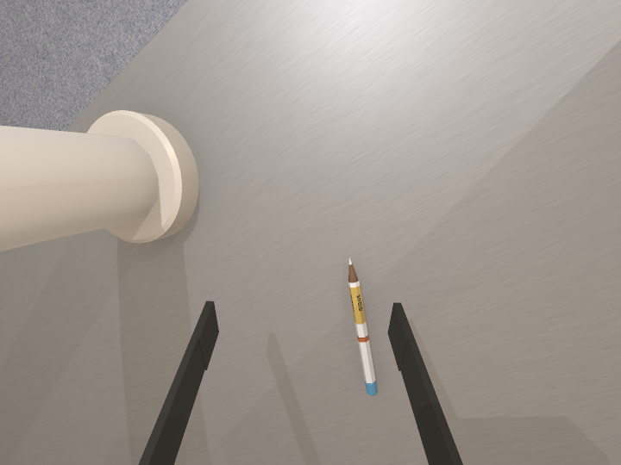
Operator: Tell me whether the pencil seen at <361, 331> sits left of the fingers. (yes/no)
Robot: no
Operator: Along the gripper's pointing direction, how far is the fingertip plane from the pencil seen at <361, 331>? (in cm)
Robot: 1.8 cm
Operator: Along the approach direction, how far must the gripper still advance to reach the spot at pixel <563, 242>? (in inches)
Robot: 0.5 in
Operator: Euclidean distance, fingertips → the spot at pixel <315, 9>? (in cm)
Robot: 16.8 cm
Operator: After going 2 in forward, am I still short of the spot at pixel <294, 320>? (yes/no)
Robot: no
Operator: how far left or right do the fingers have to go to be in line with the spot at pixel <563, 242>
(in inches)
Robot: right 5.2 in
